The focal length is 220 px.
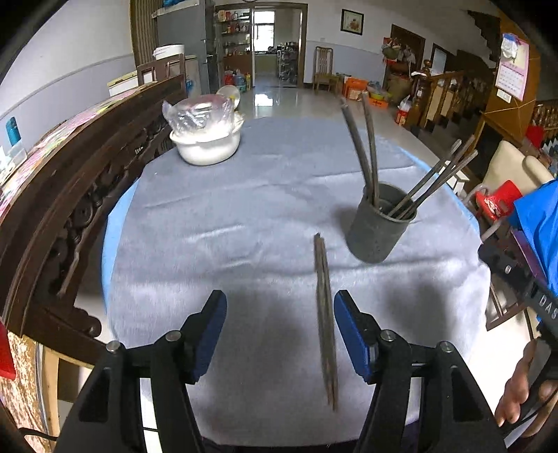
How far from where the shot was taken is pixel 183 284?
26.9 centimetres

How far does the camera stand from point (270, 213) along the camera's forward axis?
0.362m

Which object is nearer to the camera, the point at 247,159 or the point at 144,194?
the point at 144,194

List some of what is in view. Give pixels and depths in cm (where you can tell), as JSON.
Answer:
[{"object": "clear plastic bag", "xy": [206, 139]}, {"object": "grey cloth", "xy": [243, 216], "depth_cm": 35.6}, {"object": "grey cup", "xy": [379, 227], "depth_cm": 24.7}]

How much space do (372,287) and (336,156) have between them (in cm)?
35.7

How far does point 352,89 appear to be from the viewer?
3127 millimetres

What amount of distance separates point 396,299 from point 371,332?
229 mm

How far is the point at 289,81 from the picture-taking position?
385.8cm

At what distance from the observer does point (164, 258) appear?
29.5 cm

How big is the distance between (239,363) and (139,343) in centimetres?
13.2

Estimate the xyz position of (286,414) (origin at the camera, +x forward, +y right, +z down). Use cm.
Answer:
(16.9, 0.9, 18.4)

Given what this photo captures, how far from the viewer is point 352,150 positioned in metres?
0.531

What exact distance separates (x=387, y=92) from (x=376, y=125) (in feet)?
6.692

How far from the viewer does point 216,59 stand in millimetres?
2169

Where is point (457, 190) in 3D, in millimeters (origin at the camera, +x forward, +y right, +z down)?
(1387, 1609, -439)

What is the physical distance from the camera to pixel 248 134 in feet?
1.875

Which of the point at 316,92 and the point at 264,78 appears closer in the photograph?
the point at 316,92

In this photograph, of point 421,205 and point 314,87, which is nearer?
point 421,205
